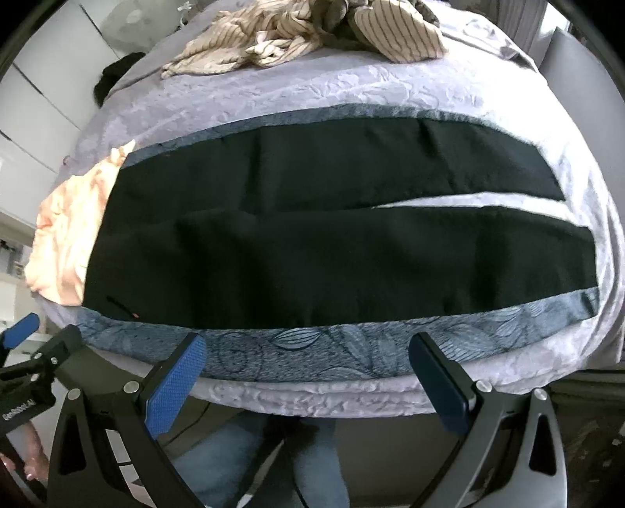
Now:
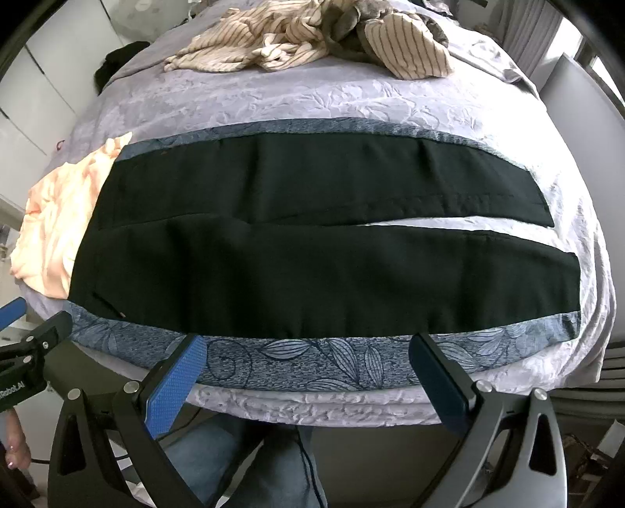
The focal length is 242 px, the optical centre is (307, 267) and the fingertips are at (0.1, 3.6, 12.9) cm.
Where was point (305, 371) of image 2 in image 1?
[318, 360]
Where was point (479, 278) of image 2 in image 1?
[493, 255]
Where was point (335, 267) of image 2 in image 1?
[344, 252]
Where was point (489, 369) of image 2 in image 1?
[509, 350]
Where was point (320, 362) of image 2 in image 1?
[332, 350]
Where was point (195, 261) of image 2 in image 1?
[204, 256]
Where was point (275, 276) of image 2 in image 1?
[283, 264]
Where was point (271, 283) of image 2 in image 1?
[280, 272]
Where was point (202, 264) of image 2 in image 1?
[211, 258]
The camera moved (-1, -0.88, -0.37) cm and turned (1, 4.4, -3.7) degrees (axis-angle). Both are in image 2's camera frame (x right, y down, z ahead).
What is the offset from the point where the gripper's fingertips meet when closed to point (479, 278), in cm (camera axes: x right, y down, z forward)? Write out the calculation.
Match in image 1: (493, 255)
Lens distortion: too large to triangulate
Estimated depth ≈ 22.2 cm
Right of the camera ≈ 19.5 cm
Down from the camera ≈ 1.3 cm
From the fingertips = (right, down, depth) − fingertips = (19.5, 1.3, 22.2) − (0.1, 3.6, 12.9) = (19.4, -2.3, 9.3) cm
If I closed now, would that point be between the fingertips? no
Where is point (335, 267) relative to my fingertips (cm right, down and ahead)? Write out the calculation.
Match in image 1: (344, 252)
Lens distortion: small
With the camera's turn undone = (344, 252) rotated by (-1, -4.4, 3.7) degrees = (326, 258)
Parallax in x = 326 − 335 = -9 px, too small to triangulate
Estimated depth ≈ 22.6 cm
Right of the camera = (x − centre x) × depth ÷ focal length = (335 − 307) × 22.6 ÷ 242 = 2.6 cm
Down from the camera = (y − centre y) × depth ÷ focal length = (267 − 267) × 22.6 ÷ 242 = 0.0 cm
From the fingertips = (right, down, depth) − fingertips = (2.6, 0.0, 22.6) − (0.1, 3.6, 12.9) = (2.5, -3.6, 9.7) cm
If I closed now, would that point be between the fingertips? no
